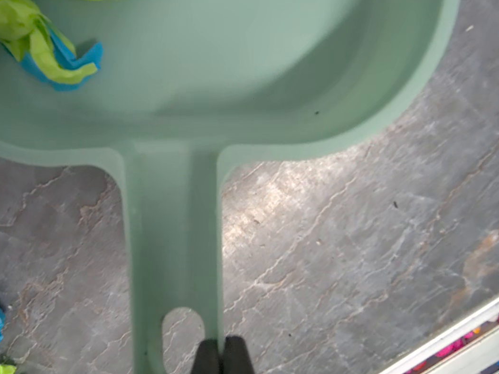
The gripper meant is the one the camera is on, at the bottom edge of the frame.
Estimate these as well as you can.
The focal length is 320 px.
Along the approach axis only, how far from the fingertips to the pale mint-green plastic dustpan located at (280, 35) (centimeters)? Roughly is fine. ~6 centimeters
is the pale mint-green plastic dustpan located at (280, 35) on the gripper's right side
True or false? True
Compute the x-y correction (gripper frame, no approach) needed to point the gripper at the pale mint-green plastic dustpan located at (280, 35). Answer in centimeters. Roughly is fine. 2 centimeters right, then 8 centimeters up
